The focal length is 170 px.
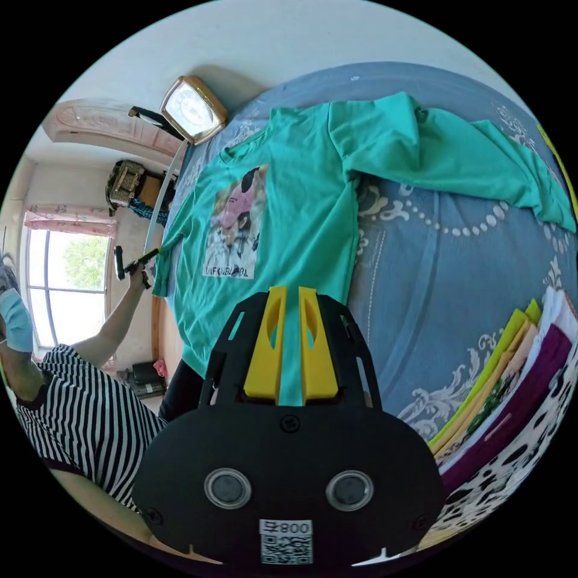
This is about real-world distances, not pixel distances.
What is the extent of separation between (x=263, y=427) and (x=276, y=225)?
30.6 centimetres

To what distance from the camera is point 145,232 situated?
2.332 metres

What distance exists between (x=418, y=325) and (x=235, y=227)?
41.2cm

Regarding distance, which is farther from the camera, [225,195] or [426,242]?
[225,195]

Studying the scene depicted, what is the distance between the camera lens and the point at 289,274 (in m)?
0.273

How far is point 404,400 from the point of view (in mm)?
161

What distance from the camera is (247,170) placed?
0.366 metres

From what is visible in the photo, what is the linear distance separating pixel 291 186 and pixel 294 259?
14.4cm

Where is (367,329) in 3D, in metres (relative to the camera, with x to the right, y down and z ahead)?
(0.104, 0.047, 0.204)

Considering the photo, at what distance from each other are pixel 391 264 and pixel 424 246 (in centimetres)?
5.1

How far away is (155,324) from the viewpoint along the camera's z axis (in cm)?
291.7

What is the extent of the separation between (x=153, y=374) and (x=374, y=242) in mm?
4496

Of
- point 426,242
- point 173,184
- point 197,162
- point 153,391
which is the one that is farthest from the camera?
point 153,391

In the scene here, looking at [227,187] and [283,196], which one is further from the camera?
[227,187]

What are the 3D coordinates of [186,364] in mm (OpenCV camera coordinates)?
(-346, 242, 478)

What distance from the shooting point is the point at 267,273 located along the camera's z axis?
12.07 inches

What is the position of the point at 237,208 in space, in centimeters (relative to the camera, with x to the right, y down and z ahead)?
(-12.9, -21.4, 38.2)

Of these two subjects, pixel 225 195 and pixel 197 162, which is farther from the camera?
pixel 197 162

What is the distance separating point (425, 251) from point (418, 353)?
0.411 ft

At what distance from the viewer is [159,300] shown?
2792 millimetres

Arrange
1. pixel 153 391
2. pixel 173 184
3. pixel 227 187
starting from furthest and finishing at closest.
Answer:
pixel 153 391 → pixel 173 184 → pixel 227 187

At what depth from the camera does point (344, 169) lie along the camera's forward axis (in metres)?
0.197

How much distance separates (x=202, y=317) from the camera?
44.1 centimetres
